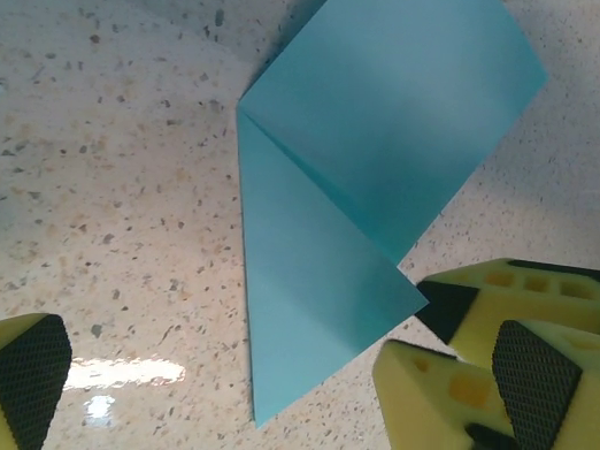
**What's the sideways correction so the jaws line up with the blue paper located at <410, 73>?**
Right by 2.0 in.

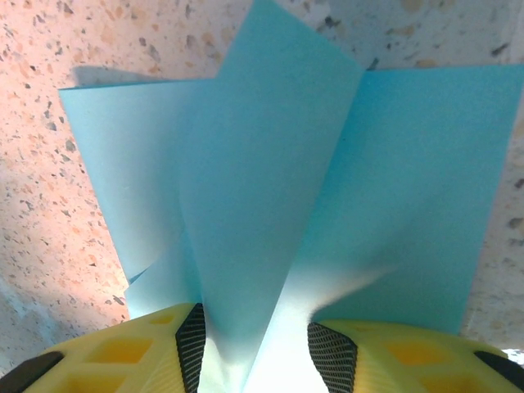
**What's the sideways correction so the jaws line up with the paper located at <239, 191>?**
Left by 0.3 in.

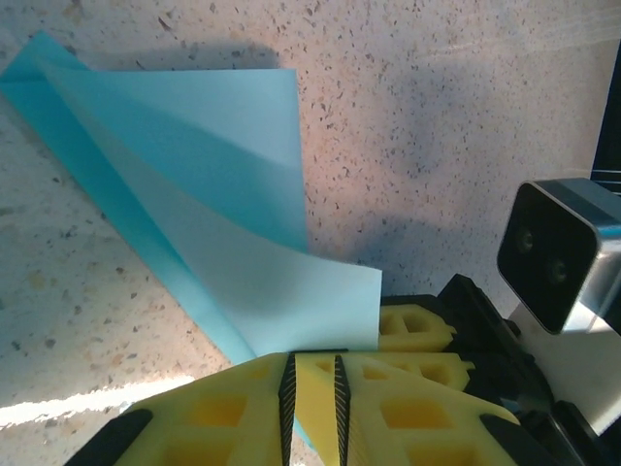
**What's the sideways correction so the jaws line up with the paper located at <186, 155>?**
Left by 1.5 in.

